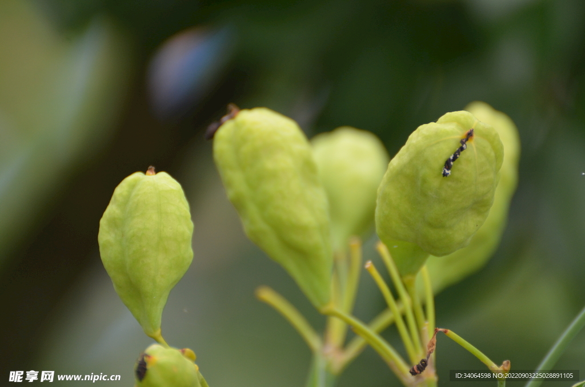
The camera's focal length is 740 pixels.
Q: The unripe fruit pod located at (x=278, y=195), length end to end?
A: about 1.0 inches
